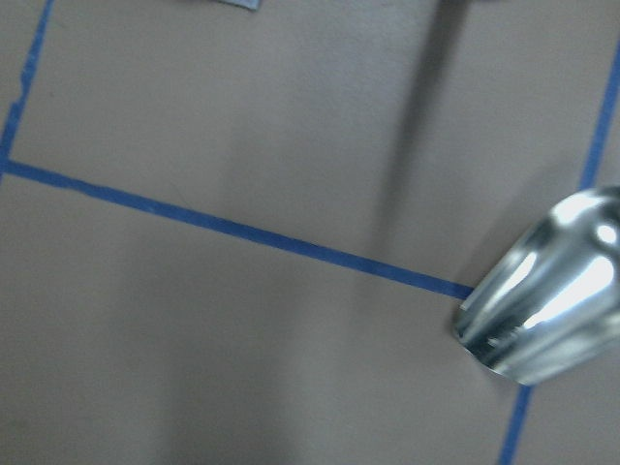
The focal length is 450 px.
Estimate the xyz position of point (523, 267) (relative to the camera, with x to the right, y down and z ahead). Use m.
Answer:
(0.142, 0.025, 0.300)

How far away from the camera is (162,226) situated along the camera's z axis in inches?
12.57

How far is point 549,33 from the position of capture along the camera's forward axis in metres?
0.328

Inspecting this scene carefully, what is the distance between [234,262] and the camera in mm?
320

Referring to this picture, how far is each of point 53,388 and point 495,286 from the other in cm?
31.7

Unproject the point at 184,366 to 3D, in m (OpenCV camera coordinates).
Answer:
(-0.090, 0.096, 0.318)

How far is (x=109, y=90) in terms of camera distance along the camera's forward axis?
320 mm

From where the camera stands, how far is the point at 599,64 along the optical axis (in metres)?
0.328

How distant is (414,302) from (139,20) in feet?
0.927

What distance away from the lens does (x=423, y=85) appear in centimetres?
32.5

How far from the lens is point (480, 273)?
0.321 m

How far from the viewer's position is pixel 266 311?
1.051ft

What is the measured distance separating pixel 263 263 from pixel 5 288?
0.184 meters

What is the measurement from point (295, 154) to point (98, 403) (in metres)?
0.226

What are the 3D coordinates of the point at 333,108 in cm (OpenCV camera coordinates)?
(1.6, -8.9, 32.3)

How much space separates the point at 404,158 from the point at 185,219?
16.3cm

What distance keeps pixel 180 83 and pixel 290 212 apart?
12.1 cm

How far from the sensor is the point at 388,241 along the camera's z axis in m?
0.322
